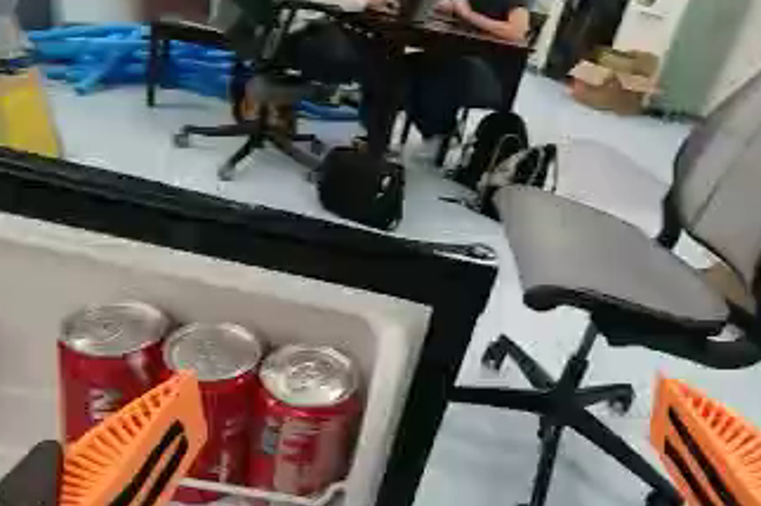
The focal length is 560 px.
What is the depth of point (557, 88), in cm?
670.9
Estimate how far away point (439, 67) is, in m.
2.77
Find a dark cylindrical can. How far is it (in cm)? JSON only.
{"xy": [220, 351], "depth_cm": 33.1}
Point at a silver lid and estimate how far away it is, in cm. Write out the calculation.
Pixel: (302, 375)
Endpoints: (262, 375), (356, 375)
Apparent size = 356 - 262 = 94 px
Real size ≈ 5.5 cm
Distance from the camera = focal length * real size / apparent size = 560 * 5.5 / 94 = 32.8 cm
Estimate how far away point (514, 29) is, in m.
2.75
